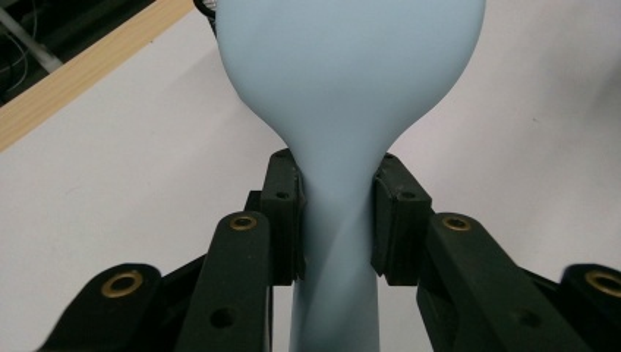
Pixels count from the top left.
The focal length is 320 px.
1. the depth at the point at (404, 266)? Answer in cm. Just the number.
8.5
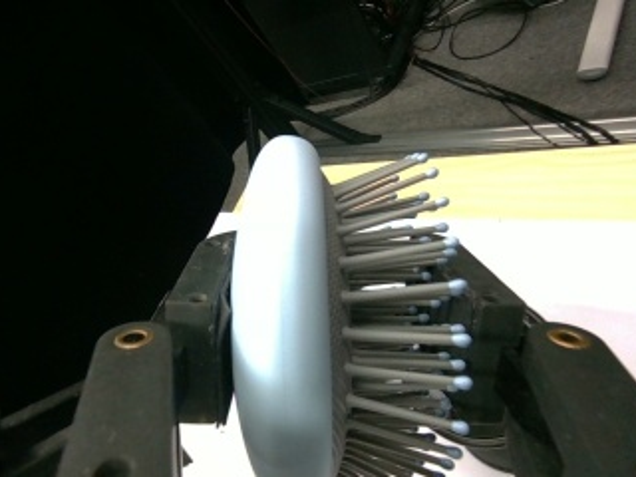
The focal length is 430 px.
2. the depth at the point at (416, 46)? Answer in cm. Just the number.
177.3
